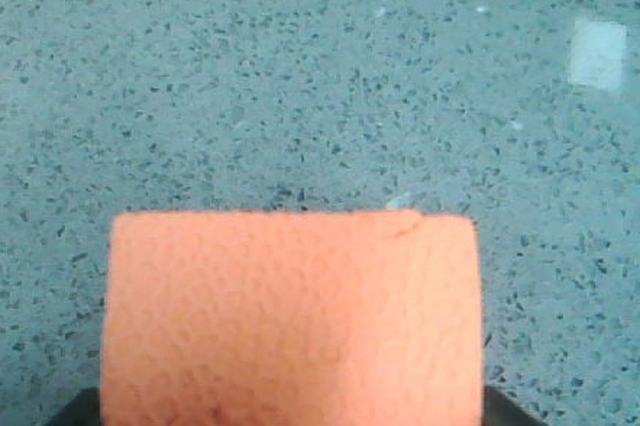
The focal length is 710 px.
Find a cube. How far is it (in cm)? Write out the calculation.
Position in the image: (293, 406)
Endpoints: (102, 415), (481, 415)
Size in the image = 481 - 102 = 379 px
Real size: about 5.5 cm
Depth = focal length * real size / size in the image = 710 * 5.5 / 379 = 10.3 cm
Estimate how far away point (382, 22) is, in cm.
20.8
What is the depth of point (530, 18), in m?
0.207
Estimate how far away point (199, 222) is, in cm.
11.5
